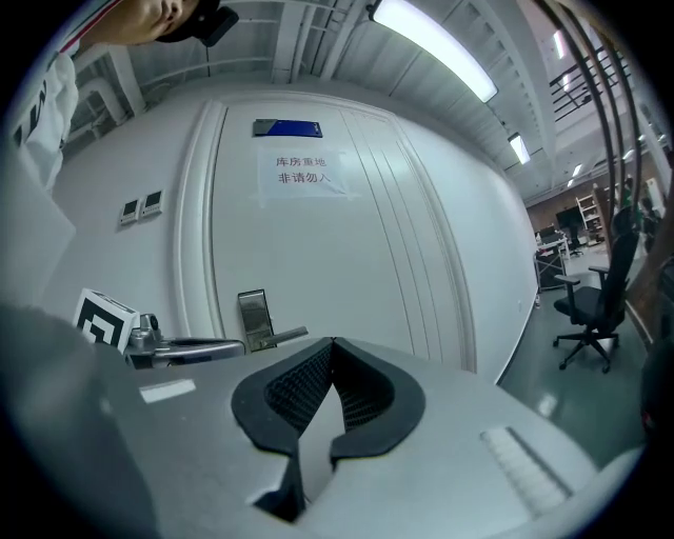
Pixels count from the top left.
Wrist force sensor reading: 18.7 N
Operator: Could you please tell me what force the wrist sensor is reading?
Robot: 18.7 N
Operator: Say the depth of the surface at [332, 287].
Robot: I'd say 45.2cm.
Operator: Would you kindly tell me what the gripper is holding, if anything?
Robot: Nothing, it appears empty.
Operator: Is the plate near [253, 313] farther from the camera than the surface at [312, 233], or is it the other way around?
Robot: The surface at [312, 233] is the more distant one.
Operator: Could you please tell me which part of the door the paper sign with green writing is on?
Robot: The writing is red; upper part.
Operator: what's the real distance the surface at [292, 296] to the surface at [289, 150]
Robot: Roughly 51.8cm.
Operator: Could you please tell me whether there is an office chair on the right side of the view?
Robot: Yes, there is a black office chair on the right.
